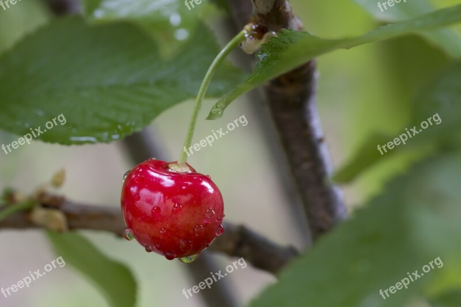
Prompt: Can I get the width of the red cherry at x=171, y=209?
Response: 2.2 centimetres

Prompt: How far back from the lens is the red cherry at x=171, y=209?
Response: 15.8 centimetres

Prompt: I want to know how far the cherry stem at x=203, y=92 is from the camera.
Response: 16.2 centimetres

